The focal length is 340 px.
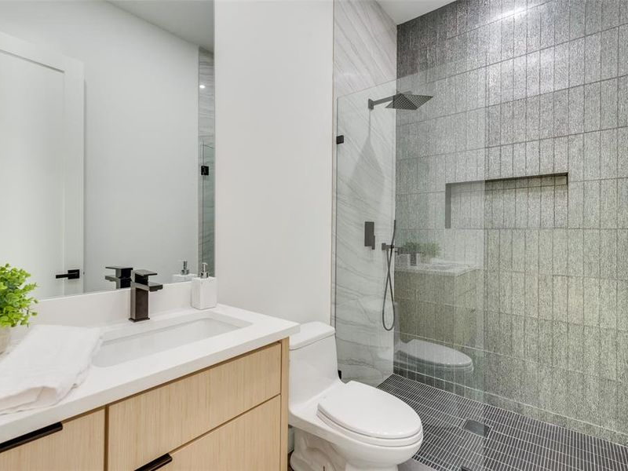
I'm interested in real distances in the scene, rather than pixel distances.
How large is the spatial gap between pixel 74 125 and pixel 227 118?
578mm

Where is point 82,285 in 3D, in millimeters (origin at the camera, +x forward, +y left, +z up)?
(1068, 725, -156)

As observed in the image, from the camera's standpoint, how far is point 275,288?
1.71m

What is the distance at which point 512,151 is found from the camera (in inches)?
85.5

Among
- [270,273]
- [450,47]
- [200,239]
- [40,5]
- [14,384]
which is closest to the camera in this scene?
[14,384]

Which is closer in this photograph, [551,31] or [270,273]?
[270,273]

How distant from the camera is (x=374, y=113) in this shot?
6.65ft

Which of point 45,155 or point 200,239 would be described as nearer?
point 45,155

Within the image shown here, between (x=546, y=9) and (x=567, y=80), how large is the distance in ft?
1.62

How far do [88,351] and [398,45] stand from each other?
115 inches

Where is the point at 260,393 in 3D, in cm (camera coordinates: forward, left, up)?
(102, 16, -48)

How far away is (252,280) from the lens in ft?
5.20

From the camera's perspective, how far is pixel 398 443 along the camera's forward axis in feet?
4.14

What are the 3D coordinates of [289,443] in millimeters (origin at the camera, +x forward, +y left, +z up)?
(1779, 129, -1098)

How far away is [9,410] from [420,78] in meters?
2.01

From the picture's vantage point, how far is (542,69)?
6.81 feet

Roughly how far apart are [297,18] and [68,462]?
6.65 feet

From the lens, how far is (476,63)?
2.27 metres

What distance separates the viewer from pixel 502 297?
221cm

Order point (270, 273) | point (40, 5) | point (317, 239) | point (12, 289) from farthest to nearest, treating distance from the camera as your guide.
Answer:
point (317, 239), point (270, 273), point (40, 5), point (12, 289)

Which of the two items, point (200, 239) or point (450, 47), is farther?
point (450, 47)

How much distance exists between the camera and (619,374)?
6.00 feet

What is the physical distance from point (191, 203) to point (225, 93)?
20.0 inches
